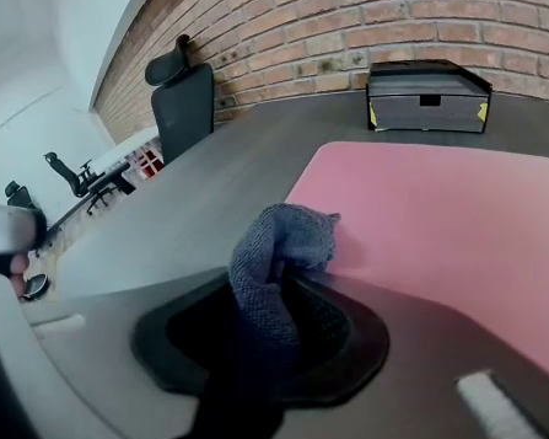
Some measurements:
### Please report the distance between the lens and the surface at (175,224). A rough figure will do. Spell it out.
Twenty-six centimetres

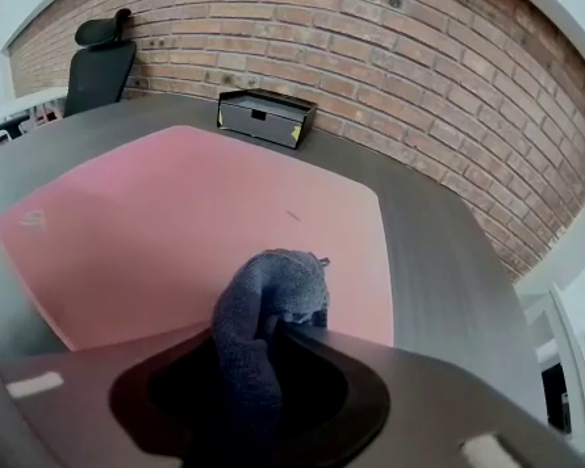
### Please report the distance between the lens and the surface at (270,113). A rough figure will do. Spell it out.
Thirty-seven centimetres

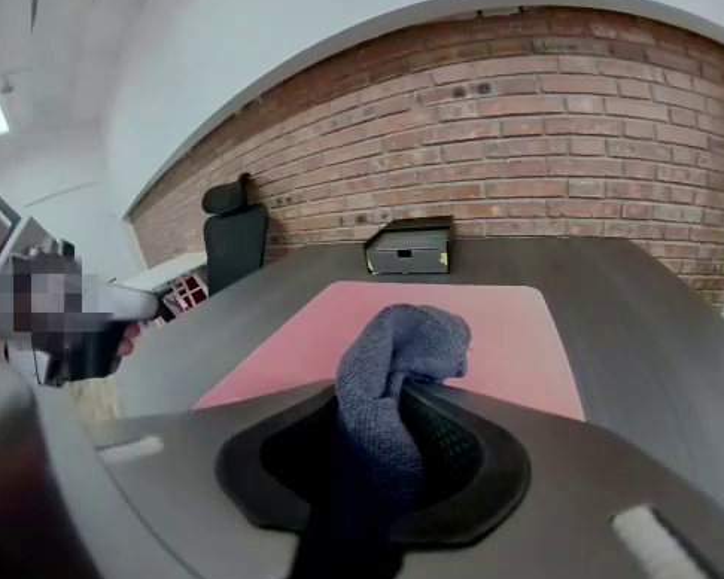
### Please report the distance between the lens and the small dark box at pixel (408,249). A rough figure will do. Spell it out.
Forty-nine centimetres

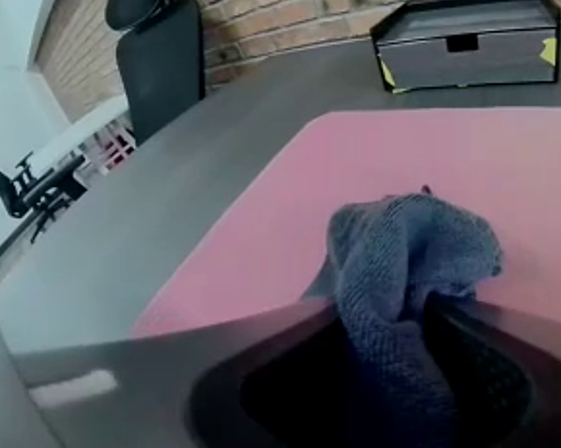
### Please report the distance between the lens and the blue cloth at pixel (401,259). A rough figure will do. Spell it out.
Ten centimetres

